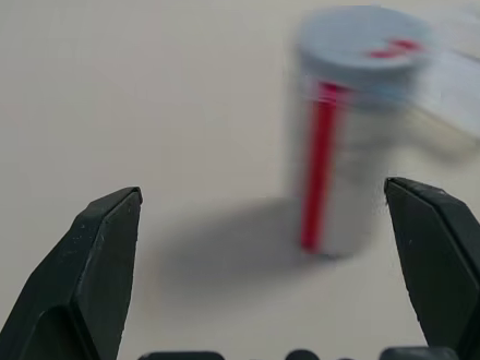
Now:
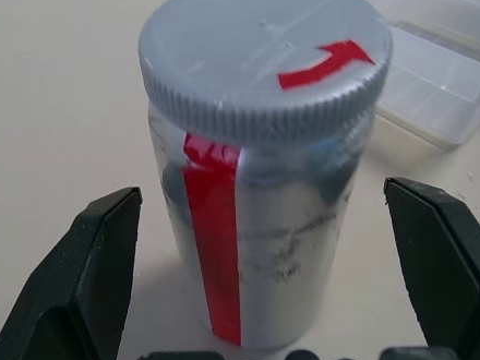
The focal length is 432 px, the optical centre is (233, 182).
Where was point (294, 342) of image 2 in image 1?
[365, 279]
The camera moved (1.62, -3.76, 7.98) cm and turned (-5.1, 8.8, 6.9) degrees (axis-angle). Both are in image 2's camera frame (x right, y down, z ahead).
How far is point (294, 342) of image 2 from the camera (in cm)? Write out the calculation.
Match in image 1: (365, 279)
Lens distortion: small
Without the rotation = (365, 279) rotated by (5.1, -8.8, -6.9) degrees = (302, 225)
Shift in y = 225 - 342 = -117 px
Pixels from centre = 225 - 182 = 43 px
Depth = (focal length × move down - pixels from centre × move ahead) / shift = (432 × (-3.76) - 43 × 7.98) / (-117) = (-1624.32 - 343.14) / (-117) = -1967.46 / (-117) = 16.8 cm
